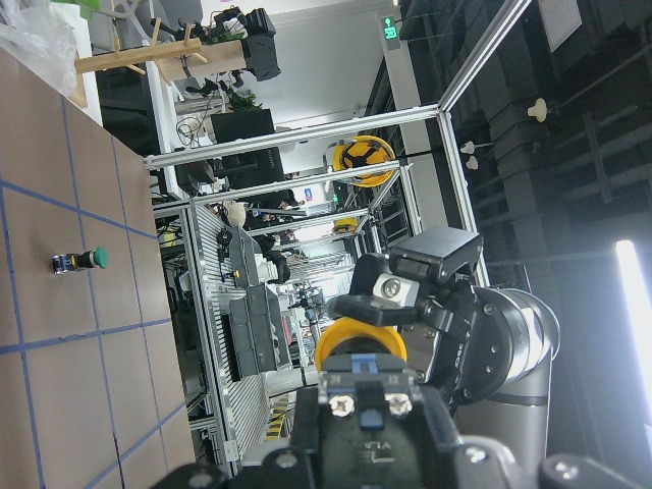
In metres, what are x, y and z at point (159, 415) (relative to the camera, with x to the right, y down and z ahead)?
(-0.392, 0.383, 1.066)

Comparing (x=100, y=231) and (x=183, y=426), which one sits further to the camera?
(x=183, y=426)

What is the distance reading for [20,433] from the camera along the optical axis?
60.0 centimetres

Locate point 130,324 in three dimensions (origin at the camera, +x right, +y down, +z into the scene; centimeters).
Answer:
(-43.5, 17.2, 101.7)

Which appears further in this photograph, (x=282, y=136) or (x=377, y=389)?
(x=282, y=136)

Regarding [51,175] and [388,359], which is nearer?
[388,359]

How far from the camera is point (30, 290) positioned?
0.69 m

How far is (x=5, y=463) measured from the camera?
560 millimetres

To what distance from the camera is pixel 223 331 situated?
1901 mm

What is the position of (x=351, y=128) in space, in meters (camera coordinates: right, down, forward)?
(0.052, -0.346, 1.427)

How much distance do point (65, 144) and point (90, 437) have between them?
528mm

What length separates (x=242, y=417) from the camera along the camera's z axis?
1941mm

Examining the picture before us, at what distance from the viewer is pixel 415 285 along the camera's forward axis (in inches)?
9.89

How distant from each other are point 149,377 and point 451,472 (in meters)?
1.07

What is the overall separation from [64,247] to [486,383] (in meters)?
0.74

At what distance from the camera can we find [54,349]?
2.352ft

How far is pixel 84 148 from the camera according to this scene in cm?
97.0

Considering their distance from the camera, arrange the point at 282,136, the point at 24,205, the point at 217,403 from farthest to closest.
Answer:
the point at 217,403 > the point at 282,136 > the point at 24,205

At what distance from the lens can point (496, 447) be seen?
11.0 cm

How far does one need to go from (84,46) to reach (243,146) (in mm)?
480

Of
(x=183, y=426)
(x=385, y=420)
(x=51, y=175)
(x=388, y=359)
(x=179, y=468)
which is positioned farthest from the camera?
(x=183, y=426)

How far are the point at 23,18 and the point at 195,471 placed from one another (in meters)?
1.12

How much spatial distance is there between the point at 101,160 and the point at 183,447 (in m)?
0.71
